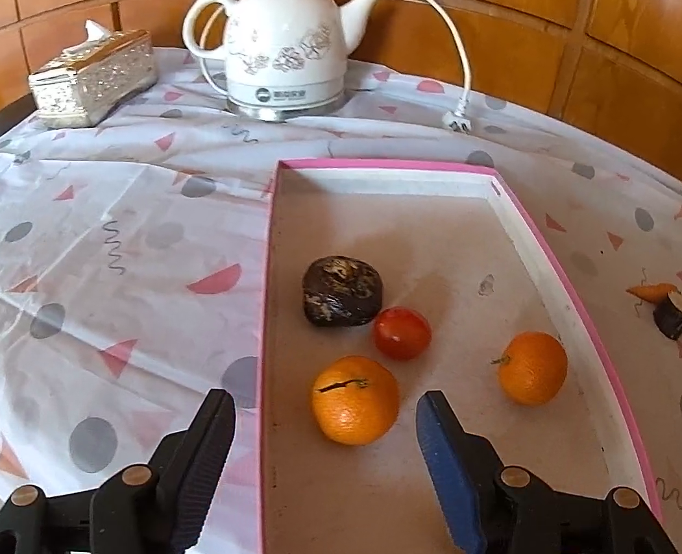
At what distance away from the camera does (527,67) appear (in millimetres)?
445

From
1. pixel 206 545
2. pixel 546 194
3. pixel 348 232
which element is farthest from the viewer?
pixel 546 194

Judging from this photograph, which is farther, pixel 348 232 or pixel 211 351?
pixel 348 232

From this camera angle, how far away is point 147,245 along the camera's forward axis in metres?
0.274

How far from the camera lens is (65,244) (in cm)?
27.1

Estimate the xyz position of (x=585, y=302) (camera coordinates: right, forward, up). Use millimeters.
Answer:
(190, 267, -18)

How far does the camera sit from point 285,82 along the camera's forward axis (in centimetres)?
40.3

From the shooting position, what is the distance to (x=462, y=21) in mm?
433

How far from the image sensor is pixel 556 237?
32.0 cm

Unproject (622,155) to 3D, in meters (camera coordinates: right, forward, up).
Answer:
(0.403, 0.446, 0.177)

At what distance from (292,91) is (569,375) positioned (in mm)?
388

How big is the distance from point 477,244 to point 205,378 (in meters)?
0.215

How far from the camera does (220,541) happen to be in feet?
0.477

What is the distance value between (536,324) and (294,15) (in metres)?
0.381

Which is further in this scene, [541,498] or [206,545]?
[206,545]

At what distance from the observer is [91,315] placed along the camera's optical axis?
222 mm

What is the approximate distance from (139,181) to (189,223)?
0.092 metres

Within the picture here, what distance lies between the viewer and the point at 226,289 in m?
0.249

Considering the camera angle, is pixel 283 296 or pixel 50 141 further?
pixel 50 141

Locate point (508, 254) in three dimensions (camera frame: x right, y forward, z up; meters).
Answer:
(0.129, 0.288, 0.018)

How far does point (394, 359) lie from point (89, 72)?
51.1 cm

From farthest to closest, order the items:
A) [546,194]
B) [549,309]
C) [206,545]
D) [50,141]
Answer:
1. [50,141]
2. [546,194]
3. [549,309]
4. [206,545]

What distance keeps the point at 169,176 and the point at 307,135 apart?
5.60 inches
